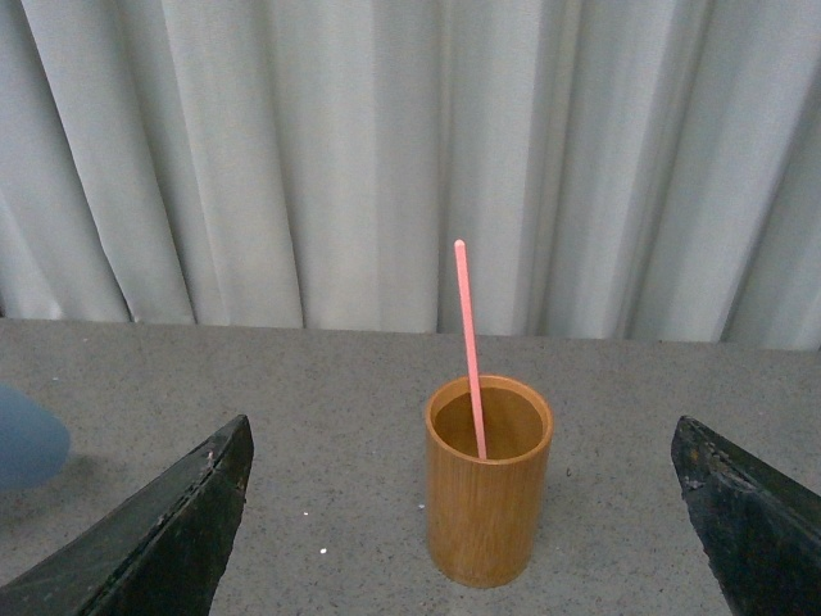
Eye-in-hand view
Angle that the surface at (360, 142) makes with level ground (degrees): 90
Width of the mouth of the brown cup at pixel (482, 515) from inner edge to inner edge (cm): 7.4
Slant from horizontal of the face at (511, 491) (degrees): 89
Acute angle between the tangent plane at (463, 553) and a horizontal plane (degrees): 88
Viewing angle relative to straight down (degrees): 59
